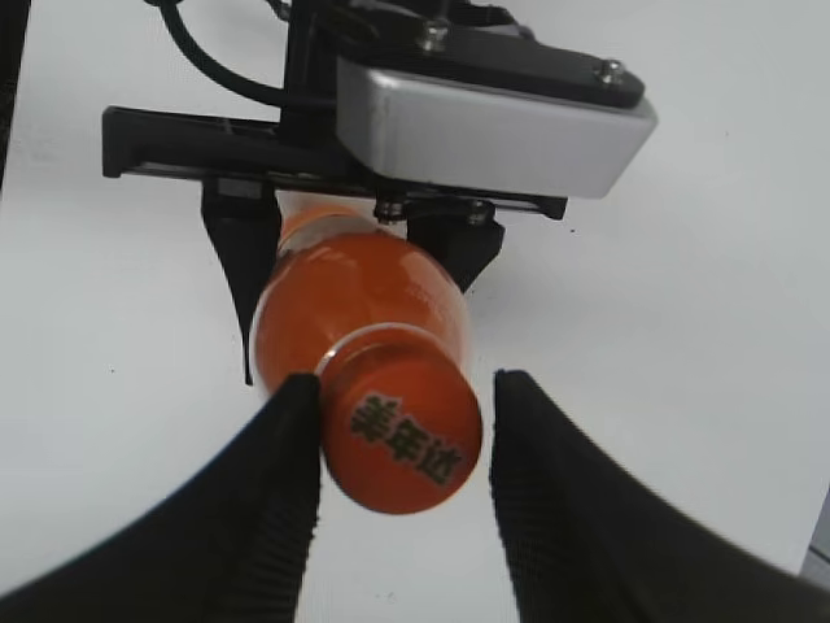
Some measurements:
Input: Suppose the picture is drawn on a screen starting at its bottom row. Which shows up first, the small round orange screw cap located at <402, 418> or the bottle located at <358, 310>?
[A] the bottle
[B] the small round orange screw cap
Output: [B]
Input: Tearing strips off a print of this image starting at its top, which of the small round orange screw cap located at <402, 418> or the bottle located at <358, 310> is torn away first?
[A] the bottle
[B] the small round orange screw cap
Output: [A]
